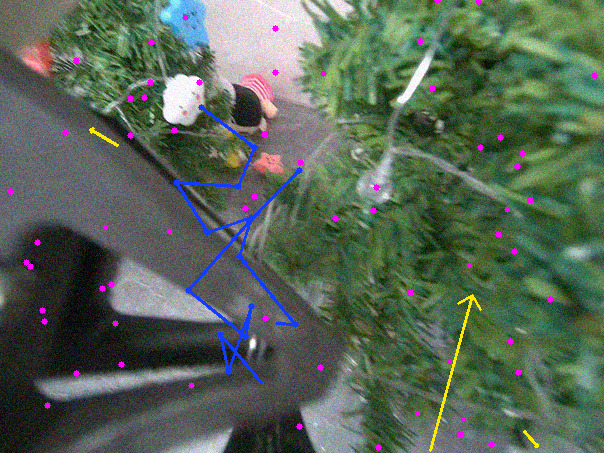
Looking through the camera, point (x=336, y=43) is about 9.4 cm away.
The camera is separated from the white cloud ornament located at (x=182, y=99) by 25.0 cm.
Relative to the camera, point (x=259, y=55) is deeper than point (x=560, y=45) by 56.8 cm.
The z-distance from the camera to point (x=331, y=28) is 9.4 cm.
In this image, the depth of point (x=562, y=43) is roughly 7.0 cm.
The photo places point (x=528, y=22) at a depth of 7.7 cm.
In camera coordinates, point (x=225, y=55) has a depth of 69.3 cm.
